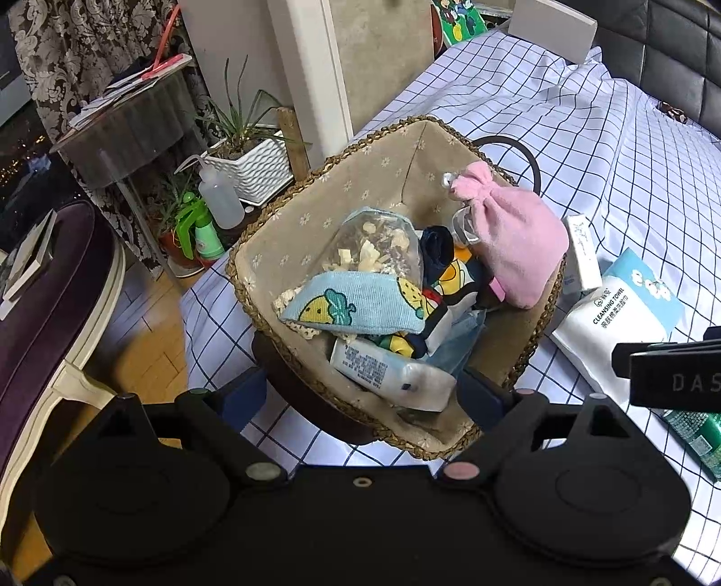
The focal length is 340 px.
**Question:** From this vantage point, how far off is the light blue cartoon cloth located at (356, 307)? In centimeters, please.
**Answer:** about 18.3 centimeters

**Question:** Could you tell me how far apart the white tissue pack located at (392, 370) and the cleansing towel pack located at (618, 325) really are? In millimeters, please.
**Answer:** about 218 millimeters

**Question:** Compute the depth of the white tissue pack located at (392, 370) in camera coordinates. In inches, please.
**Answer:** about 7.6 inches

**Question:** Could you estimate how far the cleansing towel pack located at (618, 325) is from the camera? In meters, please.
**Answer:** about 0.240 meters

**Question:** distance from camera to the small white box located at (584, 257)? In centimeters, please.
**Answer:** about 27.1 centimeters

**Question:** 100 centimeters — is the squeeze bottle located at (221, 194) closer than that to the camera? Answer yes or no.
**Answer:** yes

